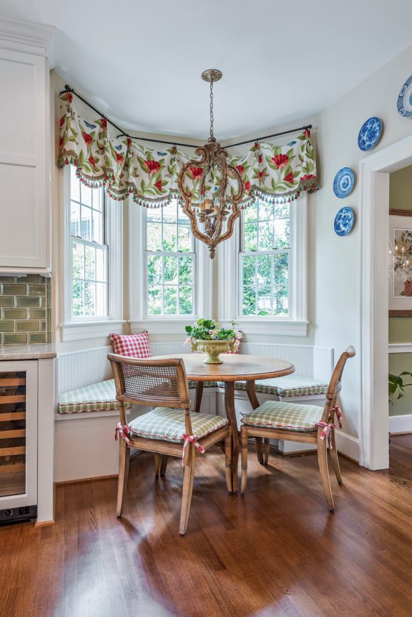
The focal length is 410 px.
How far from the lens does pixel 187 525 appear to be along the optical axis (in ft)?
7.11

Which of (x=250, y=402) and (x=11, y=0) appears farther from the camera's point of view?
(x=250, y=402)

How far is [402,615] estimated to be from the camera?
1521 millimetres

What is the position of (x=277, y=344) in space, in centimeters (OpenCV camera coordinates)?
(67, 34, 379)

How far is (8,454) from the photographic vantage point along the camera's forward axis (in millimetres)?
2150

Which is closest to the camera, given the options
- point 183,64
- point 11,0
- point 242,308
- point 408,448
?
point 11,0

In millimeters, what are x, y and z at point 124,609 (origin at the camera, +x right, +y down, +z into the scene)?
(-311, 1151, 1559)

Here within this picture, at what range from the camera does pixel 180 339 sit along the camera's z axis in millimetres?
3959

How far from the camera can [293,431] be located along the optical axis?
2438 mm

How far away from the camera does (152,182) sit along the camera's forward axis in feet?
12.2

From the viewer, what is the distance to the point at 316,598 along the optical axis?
1614 mm

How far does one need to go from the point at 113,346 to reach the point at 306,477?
1830 mm

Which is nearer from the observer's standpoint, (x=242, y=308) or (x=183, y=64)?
(x=183, y=64)

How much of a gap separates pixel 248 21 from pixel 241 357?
218 cm

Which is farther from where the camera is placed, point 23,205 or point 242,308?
point 242,308

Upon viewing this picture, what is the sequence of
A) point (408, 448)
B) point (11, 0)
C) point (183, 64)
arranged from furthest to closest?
point (408, 448), point (183, 64), point (11, 0)

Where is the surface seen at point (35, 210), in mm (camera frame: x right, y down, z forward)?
(-1033, -596, 2463)

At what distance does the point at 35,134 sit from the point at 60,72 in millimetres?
795

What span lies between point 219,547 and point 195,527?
0.22 meters

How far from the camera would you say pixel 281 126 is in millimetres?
3791

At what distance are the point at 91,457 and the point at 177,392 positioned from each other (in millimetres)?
1093

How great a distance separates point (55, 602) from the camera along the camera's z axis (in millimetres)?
1590

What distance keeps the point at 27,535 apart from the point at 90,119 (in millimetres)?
2937
